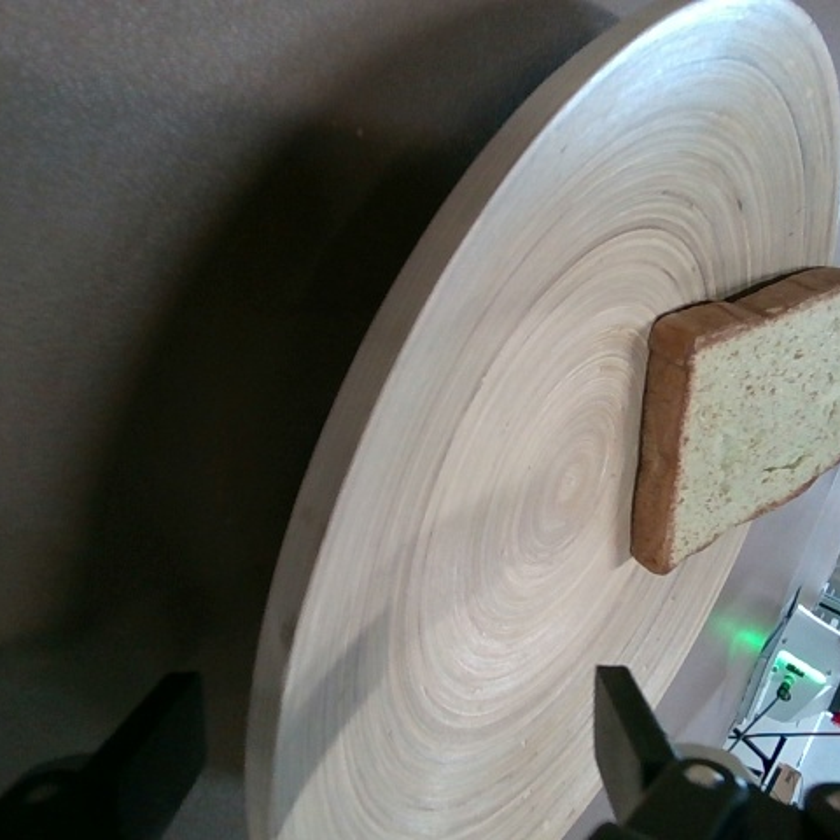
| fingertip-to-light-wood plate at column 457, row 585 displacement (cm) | right by 1.4, up by 1.2, forward by 4.0 |
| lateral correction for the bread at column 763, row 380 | right |
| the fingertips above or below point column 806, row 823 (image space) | above |
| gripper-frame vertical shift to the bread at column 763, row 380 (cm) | up by 7.2 |
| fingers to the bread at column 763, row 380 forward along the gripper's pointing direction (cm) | 10.6 |
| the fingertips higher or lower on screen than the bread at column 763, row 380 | lower |
